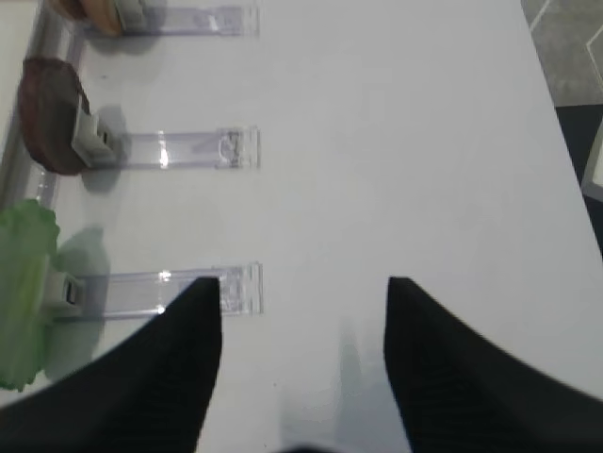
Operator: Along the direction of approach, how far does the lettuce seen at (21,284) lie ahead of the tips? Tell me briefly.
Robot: Estimated 14.3 centimetres.
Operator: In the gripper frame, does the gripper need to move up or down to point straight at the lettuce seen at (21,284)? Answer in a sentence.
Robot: Go down.
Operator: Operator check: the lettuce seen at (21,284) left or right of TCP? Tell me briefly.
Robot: Should be left.
